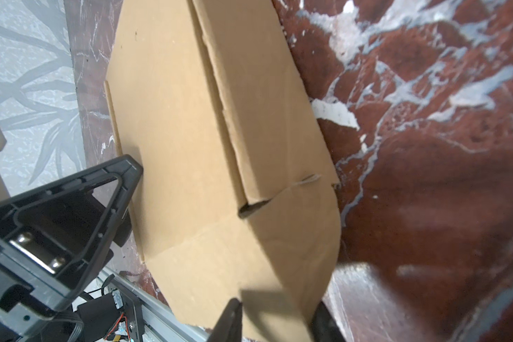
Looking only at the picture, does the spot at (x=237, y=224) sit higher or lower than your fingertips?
higher
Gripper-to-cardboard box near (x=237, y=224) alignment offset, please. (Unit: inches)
0.5 in left and 1.5 in up
